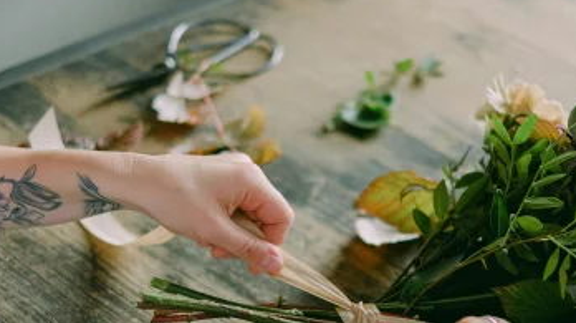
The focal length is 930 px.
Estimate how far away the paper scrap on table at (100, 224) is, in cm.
107.7
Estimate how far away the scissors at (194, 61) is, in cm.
139.0
